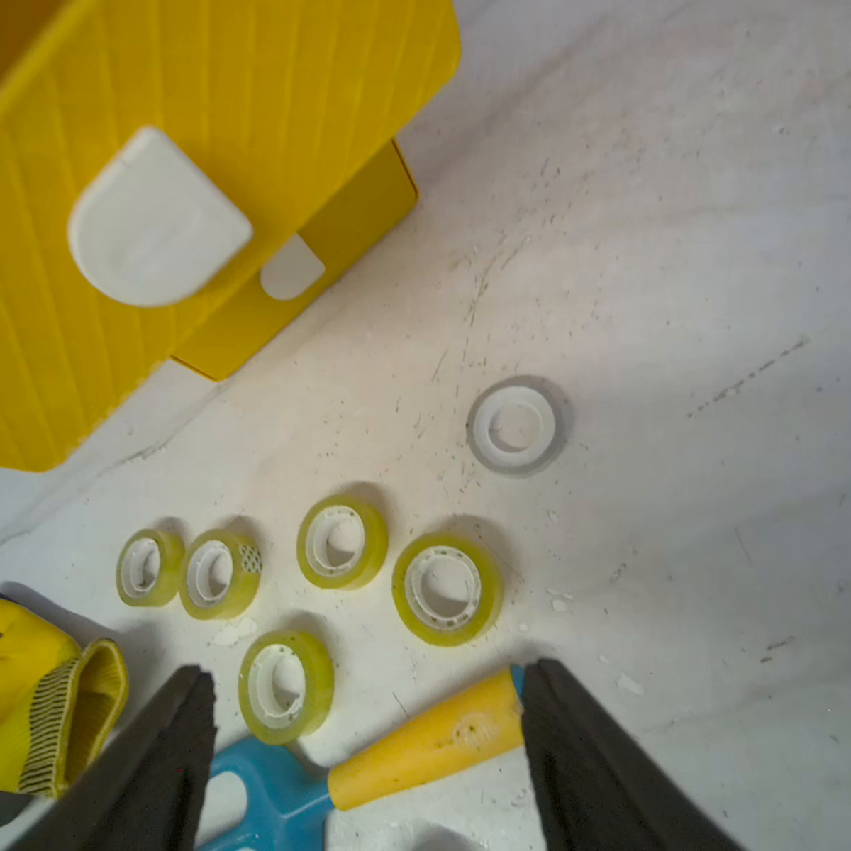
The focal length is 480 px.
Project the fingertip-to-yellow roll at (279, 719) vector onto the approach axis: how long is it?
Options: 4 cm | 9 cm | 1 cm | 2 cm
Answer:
9 cm
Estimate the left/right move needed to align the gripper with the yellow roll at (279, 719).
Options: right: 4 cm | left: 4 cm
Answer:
left: 4 cm
